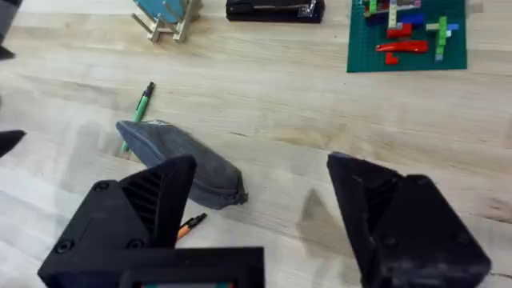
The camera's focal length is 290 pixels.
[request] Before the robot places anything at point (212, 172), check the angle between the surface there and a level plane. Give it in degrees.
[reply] 55 deg
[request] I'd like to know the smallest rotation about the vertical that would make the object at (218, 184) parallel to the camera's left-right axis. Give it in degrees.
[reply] 38 deg
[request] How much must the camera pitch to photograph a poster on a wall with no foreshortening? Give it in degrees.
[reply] 65 deg
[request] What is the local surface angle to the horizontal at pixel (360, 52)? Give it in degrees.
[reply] 3 deg
